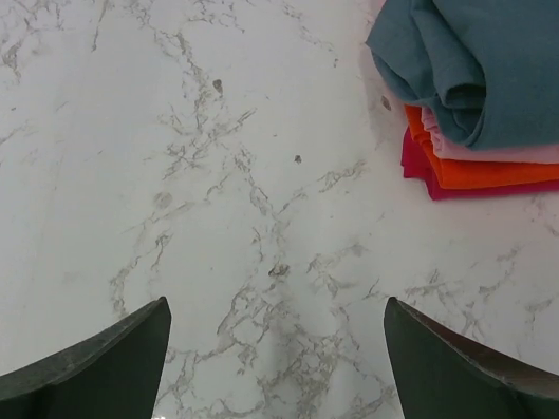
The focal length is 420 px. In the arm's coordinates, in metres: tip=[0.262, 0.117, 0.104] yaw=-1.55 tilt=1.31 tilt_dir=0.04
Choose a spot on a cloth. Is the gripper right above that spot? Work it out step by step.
Cloth: pixel (521, 73)
Where the gripper would land: (292, 361)
Error right in the image ≈ 0.109 m
Error up in the image ≈ 0.104 m
Image right, in the arm's axes = (cos(yaw), sin(yaw)) = (cos(-1.55), sin(-1.55)) = (0.021, -1.000)
Image up, in the arm's axes = (-sin(yaw), cos(yaw)) = (1.000, 0.021)
Move = error right · image right + error up · image up = 0.109 · (0.021, -1.000) + 0.104 · (1.000, 0.021) = (0.106, -0.107) m
Target = tip + move = (0.262, 0.117) + (0.106, -0.107) = (0.368, 0.010) m
Length of the move = √(0.106² + (-0.107)²) = 0.151 m
Lined up (within 0.02 m)? 0.151 ≥ 0.02, so no
